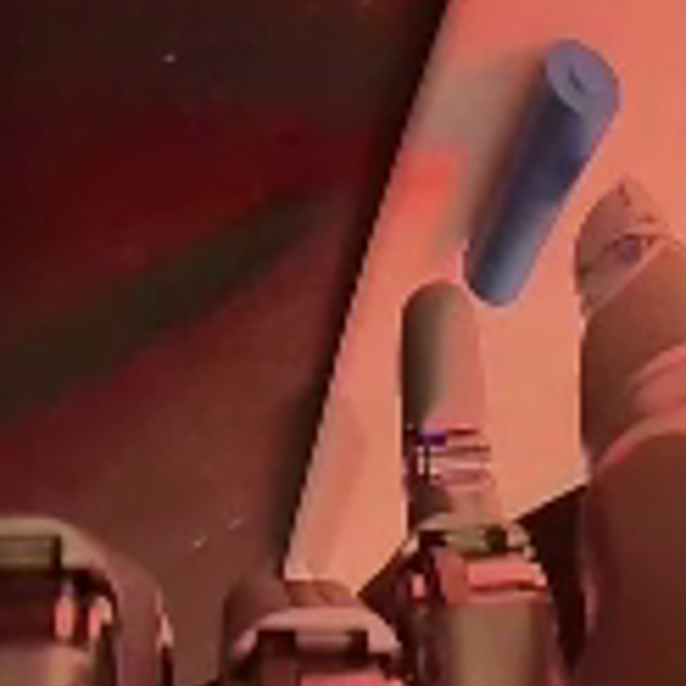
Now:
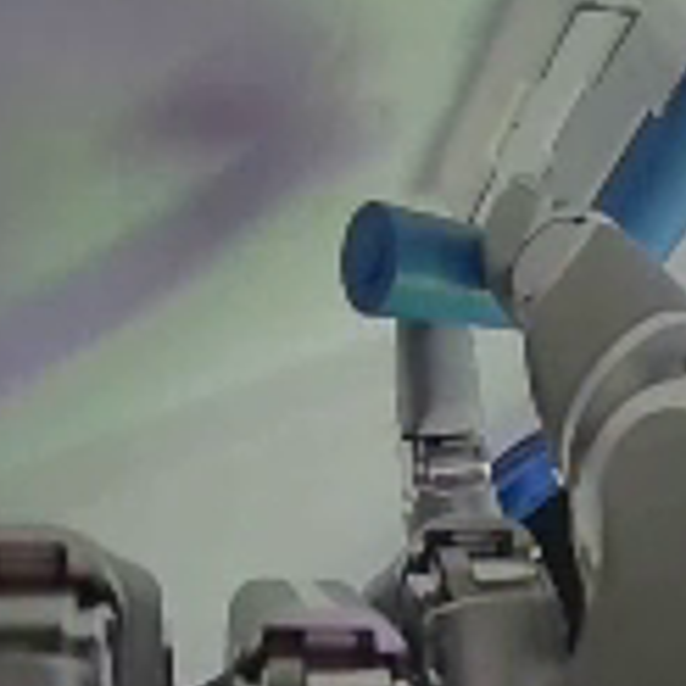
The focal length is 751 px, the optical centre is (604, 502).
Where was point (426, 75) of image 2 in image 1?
out of view
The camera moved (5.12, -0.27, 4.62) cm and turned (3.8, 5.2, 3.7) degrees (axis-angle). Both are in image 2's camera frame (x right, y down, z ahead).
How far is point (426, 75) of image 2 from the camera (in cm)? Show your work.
Match in image 1: out of view, so can't triangulate
Estimated depth ≈ 13.4 cm
